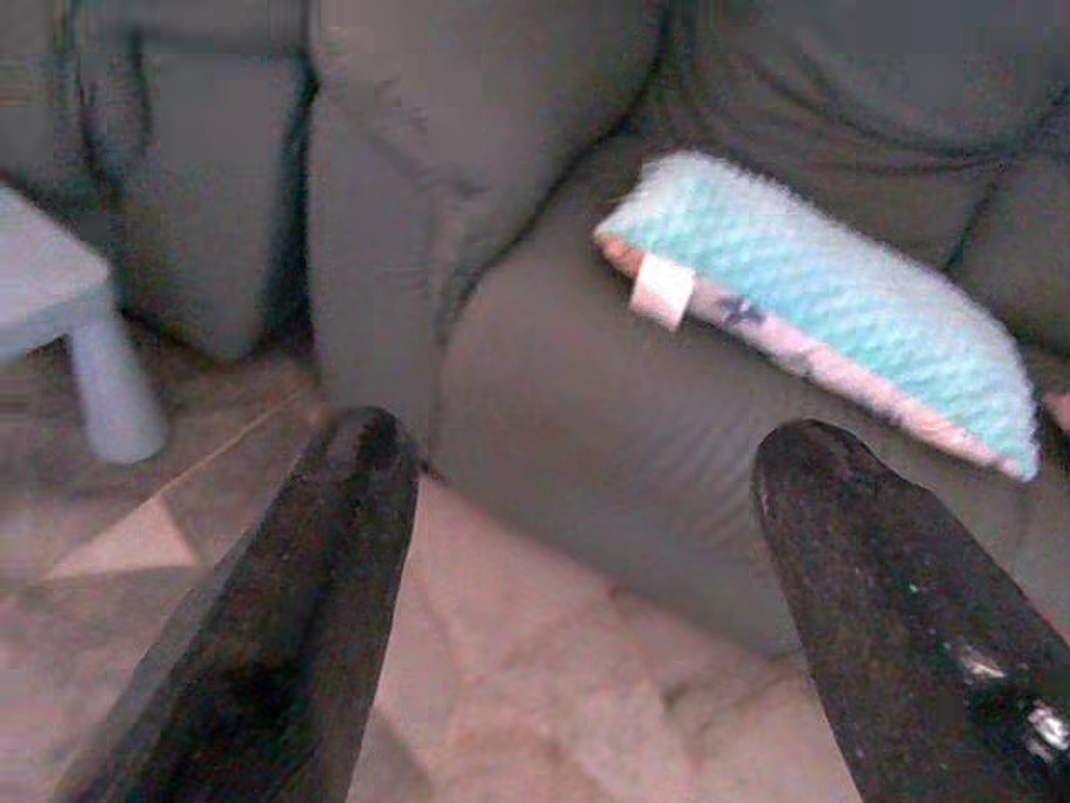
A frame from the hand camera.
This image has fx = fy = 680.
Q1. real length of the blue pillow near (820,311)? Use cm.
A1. 39 cm

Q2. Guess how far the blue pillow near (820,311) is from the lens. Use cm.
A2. 55 cm

